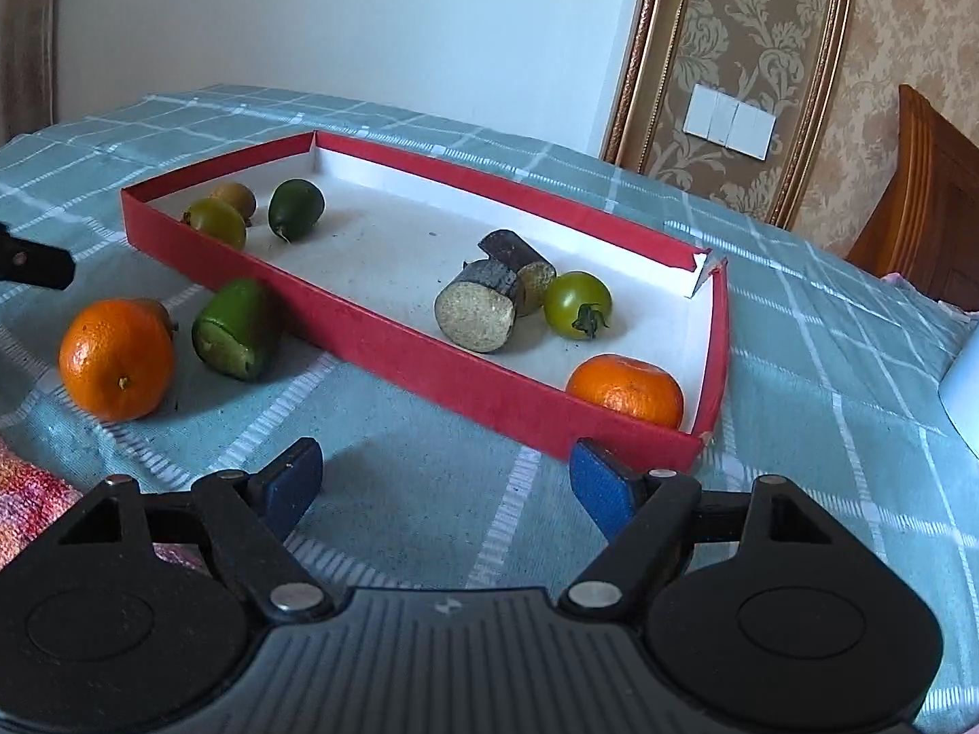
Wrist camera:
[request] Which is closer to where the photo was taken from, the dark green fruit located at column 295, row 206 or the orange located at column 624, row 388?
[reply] orange
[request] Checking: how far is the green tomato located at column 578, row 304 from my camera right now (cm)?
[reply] 23.2
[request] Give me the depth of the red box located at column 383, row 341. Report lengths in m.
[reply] 0.187
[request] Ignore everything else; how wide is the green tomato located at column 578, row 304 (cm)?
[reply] 3.3
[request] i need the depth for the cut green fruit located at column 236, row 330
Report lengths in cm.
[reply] 17.3
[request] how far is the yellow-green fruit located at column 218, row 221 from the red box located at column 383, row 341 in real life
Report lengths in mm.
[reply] 119
